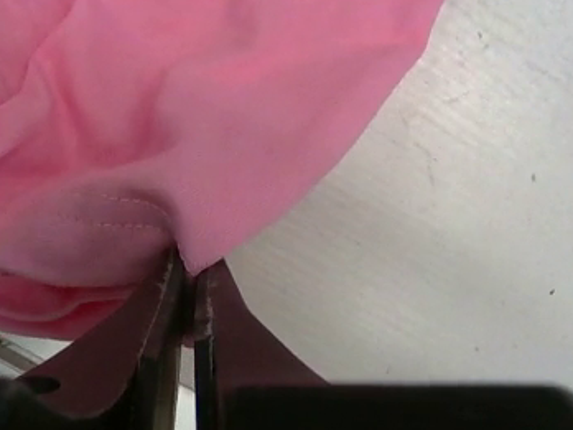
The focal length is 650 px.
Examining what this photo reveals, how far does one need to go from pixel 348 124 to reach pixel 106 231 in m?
0.088

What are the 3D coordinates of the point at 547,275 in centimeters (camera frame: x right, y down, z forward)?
(9.5, 2.2, 24.8)

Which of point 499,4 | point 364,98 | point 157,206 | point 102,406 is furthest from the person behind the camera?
point 499,4

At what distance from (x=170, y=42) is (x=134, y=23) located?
13 millimetres

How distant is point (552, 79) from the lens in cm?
23.4

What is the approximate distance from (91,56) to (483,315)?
0.169m

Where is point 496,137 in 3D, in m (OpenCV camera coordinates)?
(0.074, -0.028, 0.237)

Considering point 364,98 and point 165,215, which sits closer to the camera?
point 165,215

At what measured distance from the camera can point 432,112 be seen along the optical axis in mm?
233

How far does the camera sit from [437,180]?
0.238 metres

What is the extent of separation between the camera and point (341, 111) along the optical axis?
19.7 cm

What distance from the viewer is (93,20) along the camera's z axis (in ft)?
0.670

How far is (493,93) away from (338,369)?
11.6 centimetres

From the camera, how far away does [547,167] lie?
240 mm

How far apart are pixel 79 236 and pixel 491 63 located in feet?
0.522

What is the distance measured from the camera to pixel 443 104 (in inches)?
9.18

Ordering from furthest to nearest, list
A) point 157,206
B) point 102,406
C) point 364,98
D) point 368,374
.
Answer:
1. point 368,374
2. point 364,98
3. point 157,206
4. point 102,406

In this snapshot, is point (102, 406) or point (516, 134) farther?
point (516, 134)

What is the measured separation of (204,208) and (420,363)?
14.2 centimetres

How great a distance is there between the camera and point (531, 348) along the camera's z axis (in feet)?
0.830

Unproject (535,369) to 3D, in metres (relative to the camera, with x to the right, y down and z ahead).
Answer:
(0.094, 0.058, 0.255)

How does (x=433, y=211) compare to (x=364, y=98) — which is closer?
(x=364, y=98)

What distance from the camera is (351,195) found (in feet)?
0.777
